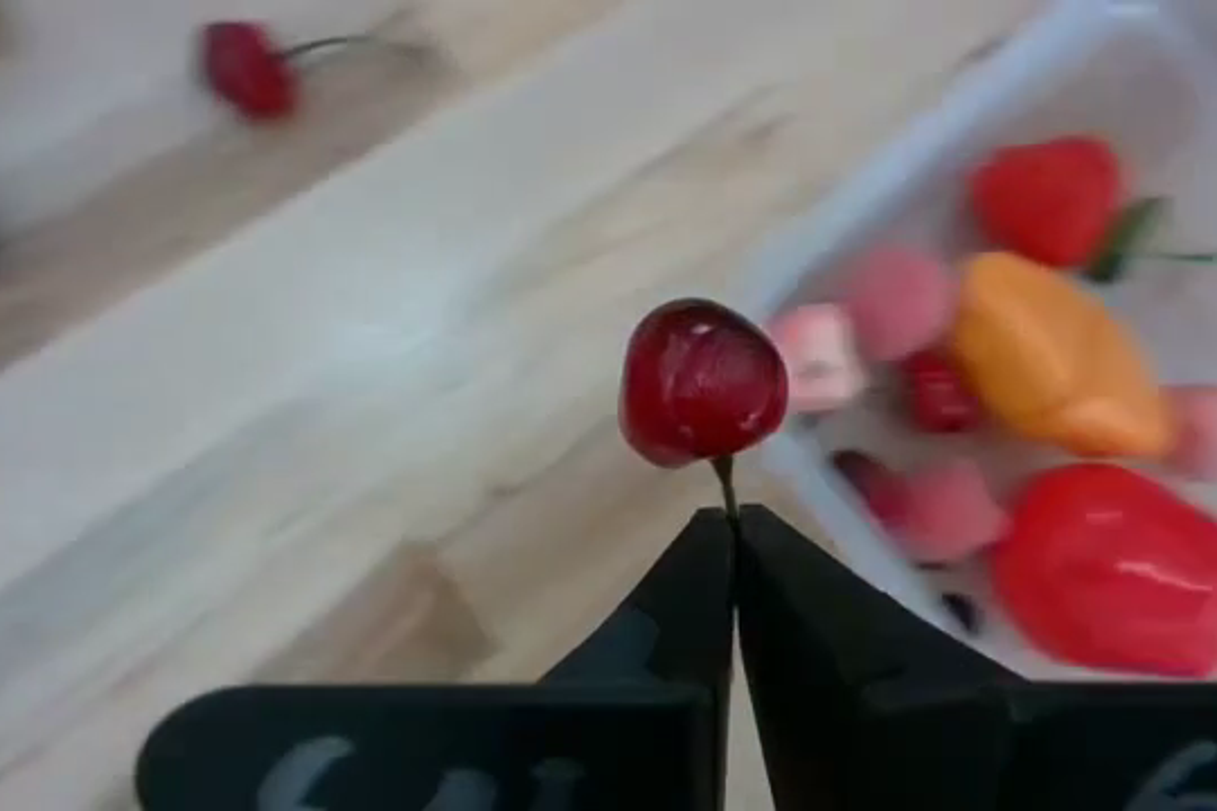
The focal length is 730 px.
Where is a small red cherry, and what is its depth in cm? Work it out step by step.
Location: (940, 402)
Endpoints: (932, 350), (947, 430)
Span in pixels = √((947 − 932)² + (430 − 350)²) = 81 px
Real span ≈ 2.3 cm
Depth = focal length × real span / span in pixels = 730 × 2.3 / 81 = 20.7 cm
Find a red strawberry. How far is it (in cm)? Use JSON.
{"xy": [1046, 190], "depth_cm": 20.4}
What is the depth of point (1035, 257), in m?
0.210
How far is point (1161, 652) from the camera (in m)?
0.172
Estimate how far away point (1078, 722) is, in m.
0.035
